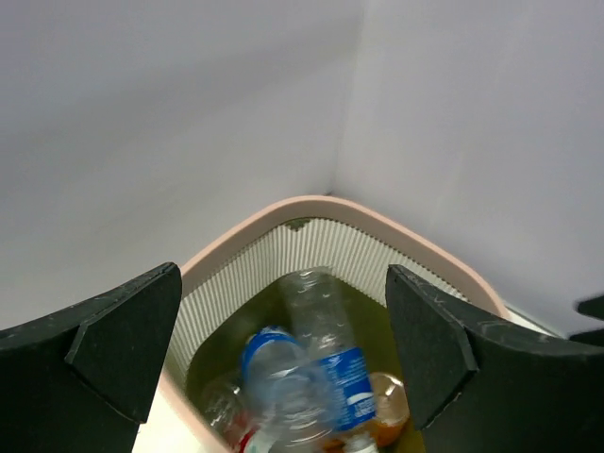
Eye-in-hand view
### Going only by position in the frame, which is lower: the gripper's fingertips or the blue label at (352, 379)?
the blue label at (352, 379)

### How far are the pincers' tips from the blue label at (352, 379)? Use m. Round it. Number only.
0.23

